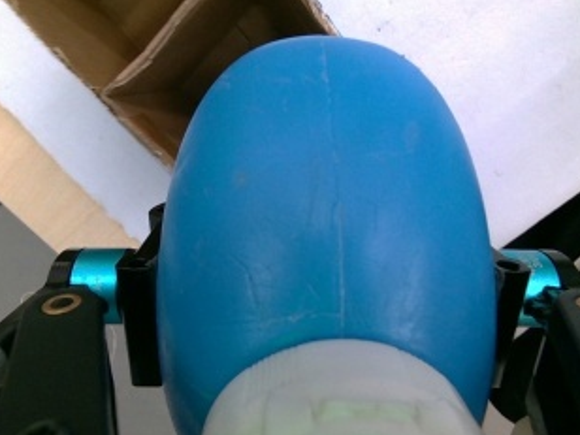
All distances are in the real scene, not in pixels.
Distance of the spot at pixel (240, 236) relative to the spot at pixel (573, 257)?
20.9 inches

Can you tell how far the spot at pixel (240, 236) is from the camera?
2.7 inches

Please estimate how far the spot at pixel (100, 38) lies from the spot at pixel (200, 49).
2.5 inches

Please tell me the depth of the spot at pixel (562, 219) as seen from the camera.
18.4 inches

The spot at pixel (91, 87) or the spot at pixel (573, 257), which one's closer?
the spot at pixel (91, 87)

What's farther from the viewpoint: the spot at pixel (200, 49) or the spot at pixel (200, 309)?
the spot at pixel (200, 49)

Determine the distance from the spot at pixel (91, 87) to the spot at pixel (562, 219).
19.3 inches

